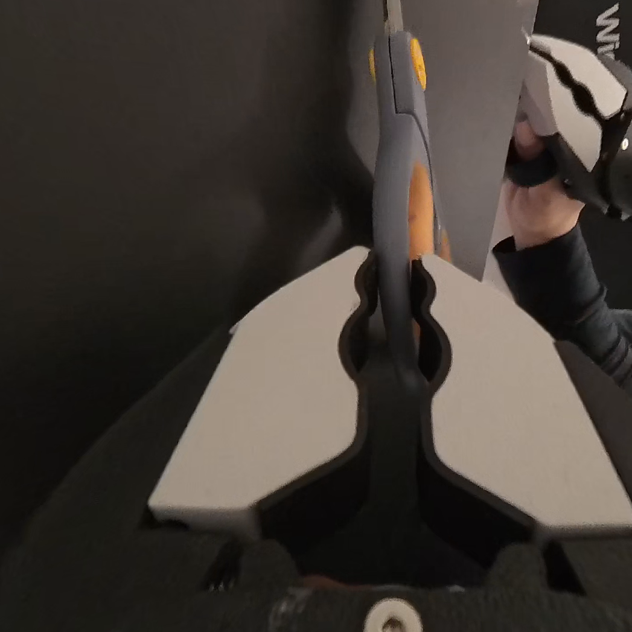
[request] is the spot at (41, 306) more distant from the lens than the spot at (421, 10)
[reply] No
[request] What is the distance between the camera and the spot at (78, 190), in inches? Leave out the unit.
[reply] 4.8
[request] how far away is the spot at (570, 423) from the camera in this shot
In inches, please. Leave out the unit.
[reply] 2.8
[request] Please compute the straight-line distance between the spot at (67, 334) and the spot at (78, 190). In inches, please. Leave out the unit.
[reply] 1.3
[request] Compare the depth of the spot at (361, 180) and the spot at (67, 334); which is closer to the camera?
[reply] spot at (67, 334)
